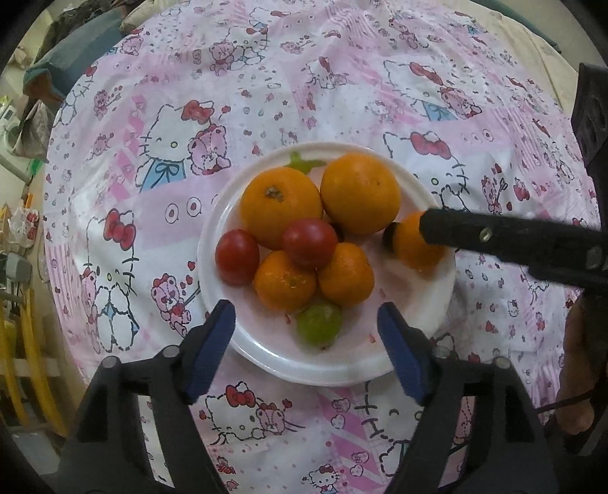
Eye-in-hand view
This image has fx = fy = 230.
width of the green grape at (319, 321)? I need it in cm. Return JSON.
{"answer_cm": 3.0}
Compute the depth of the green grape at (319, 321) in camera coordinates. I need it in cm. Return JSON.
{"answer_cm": 15.0}
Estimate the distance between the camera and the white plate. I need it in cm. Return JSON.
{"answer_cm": 15.0}
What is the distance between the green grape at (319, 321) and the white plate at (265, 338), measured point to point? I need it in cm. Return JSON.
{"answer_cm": 4.0}
